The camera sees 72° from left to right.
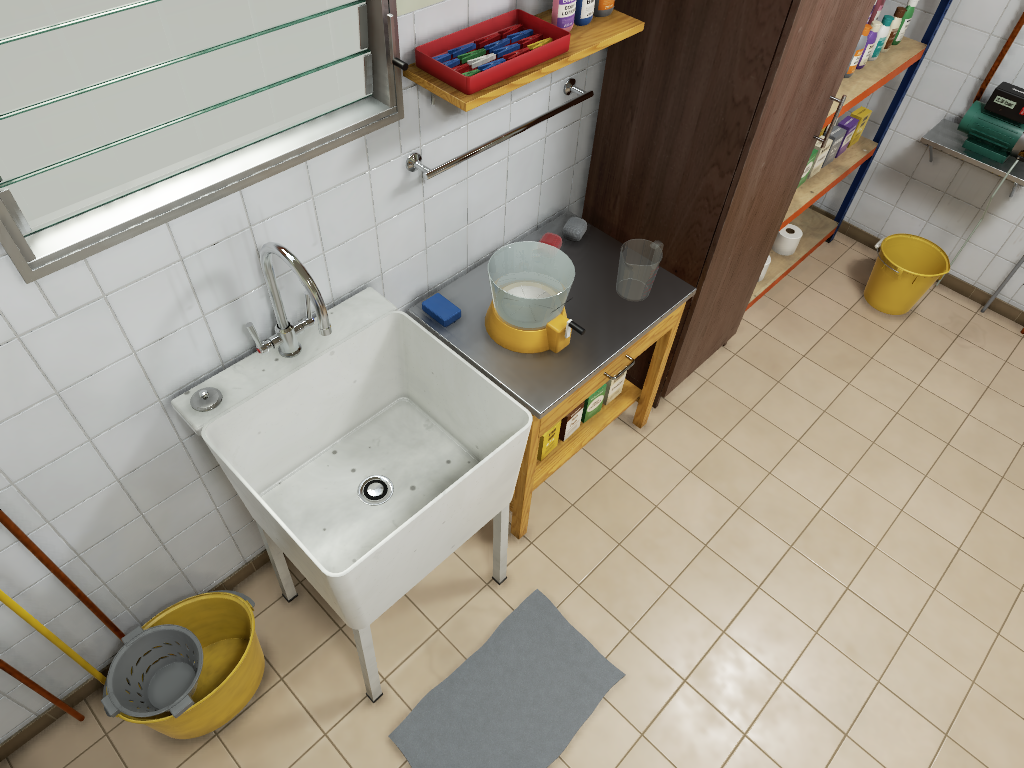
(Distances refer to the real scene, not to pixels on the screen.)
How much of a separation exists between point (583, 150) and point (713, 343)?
3.090ft

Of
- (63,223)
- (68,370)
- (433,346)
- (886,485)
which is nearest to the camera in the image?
(63,223)

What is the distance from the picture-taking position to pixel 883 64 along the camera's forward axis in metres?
2.610

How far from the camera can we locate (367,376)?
72.11 inches

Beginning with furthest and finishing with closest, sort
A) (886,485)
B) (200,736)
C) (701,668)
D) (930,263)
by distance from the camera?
1. (930,263)
2. (886,485)
3. (701,668)
4. (200,736)

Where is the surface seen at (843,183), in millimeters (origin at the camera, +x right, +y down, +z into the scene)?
(1584, -958, 3369)

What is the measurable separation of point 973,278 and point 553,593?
2.452 m

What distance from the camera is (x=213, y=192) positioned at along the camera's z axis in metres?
1.352

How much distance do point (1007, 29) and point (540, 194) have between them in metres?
1.944

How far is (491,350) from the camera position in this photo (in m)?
1.920

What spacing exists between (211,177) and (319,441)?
28.59 inches

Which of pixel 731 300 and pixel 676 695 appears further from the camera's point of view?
pixel 731 300

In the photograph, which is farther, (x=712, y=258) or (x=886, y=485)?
(x=886, y=485)

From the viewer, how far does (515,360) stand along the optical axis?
1901mm

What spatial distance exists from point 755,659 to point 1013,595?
928mm

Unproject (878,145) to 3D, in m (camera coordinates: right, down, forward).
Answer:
(1.584, -1.031, 3.047)

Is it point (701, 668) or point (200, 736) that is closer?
point (200, 736)

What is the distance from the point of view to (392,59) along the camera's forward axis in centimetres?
146.7

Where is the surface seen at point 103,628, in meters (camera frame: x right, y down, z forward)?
(-1.072, 0.641, 1.849)

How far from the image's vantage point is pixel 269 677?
201.1cm

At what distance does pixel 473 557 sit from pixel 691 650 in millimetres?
725

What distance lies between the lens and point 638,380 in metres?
2.698

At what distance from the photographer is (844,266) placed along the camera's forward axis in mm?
3335
